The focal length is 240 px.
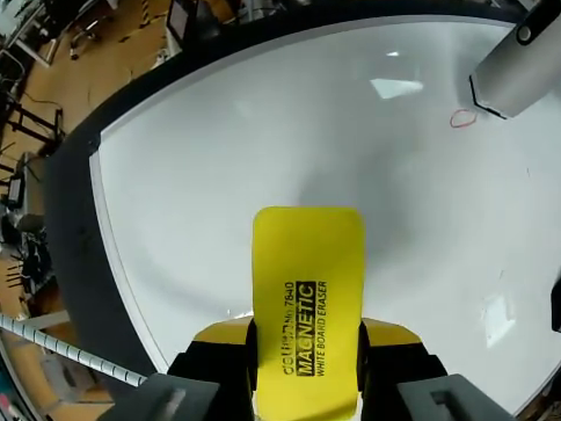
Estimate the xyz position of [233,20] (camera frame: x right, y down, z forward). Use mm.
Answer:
(-272, -971, 961)

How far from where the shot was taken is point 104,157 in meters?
0.213

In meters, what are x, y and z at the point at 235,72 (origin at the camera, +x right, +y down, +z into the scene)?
(-0.047, -0.134, 0.209)

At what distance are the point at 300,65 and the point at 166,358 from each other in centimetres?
30.4

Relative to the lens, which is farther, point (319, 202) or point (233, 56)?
point (233, 56)

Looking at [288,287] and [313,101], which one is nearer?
[288,287]

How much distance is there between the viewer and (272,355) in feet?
0.282

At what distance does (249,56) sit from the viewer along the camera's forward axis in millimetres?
211

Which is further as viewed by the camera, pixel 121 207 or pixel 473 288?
pixel 121 207

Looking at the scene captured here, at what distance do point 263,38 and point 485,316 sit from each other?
1.195 feet

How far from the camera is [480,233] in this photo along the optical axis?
169 millimetres

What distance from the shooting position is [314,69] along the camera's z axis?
0.202m

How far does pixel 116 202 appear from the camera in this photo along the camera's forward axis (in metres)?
0.204

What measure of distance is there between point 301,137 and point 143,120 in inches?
6.52

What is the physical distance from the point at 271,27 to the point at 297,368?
11.79 inches

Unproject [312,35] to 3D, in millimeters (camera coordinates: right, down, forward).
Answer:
(28, -185, 209)

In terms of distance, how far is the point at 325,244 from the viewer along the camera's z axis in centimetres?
9.3

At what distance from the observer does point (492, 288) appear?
16.1cm

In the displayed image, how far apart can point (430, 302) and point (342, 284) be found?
0.132 metres

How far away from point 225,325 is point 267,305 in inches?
0.76

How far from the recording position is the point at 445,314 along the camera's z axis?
164 millimetres
